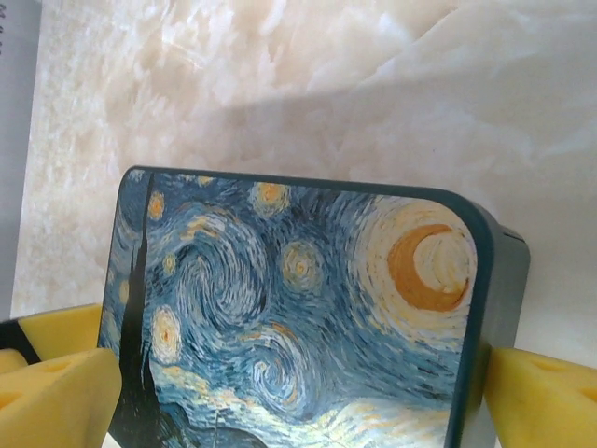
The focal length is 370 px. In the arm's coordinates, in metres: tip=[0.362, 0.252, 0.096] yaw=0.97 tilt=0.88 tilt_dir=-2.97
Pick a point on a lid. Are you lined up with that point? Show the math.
Lid: at (298, 309)
Spot straight below the gripper: (322, 360)
Offset right in the image ~ -0.008 m
Offset up in the image ~ 0.013 m
Image right, in the arm's axes = (cos(yaw), sin(yaw)) = (cos(0.97), sin(0.97)) = (0.565, 0.825)
Image up, in the arm's axes = (-sin(yaw), cos(yaw)) = (-0.825, 0.565)
Move = offset right * image right + offset up * image up = -0.008 * (0.565, 0.825) + 0.013 * (-0.825, 0.565) = (-0.015, 0.001) m
Target = tip + move = (0.362, 0.252) + (-0.015, 0.001) = (0.347, 0.253) m
Length of the move = sqrt((-0.015)**2 + 0.001**2) = 0.015 m
Lined up (within 0.02 m)? 0.015 < 0.02, so yes
